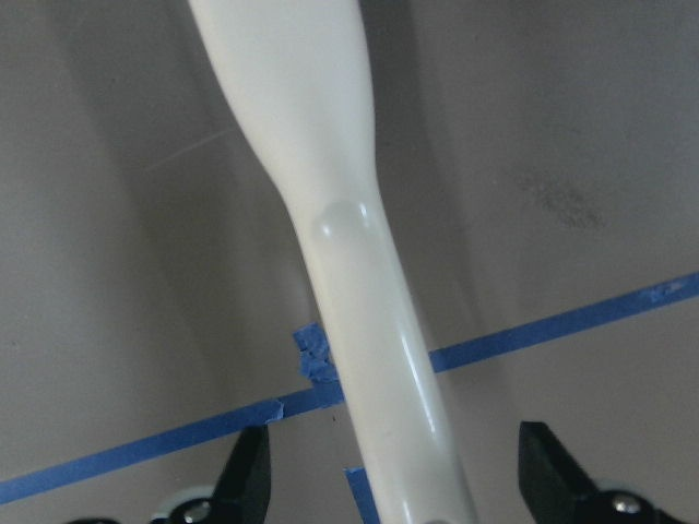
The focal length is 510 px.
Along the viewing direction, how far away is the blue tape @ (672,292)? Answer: 195 mm.
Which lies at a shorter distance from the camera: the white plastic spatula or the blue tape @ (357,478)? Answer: The white plastic spatula.
